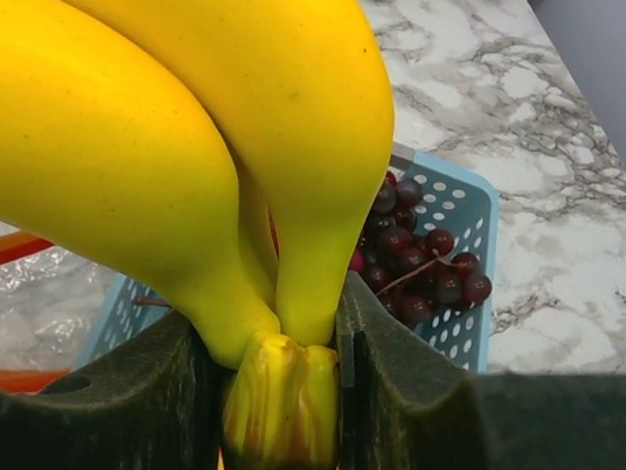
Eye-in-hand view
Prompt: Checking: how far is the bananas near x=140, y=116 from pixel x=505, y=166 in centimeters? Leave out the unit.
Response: 47.0

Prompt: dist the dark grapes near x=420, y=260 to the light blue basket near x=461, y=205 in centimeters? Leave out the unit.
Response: 8.0

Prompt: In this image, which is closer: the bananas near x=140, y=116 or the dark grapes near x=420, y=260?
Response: bananas

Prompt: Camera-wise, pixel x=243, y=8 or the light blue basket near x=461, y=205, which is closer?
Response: pixel x=243, y=8

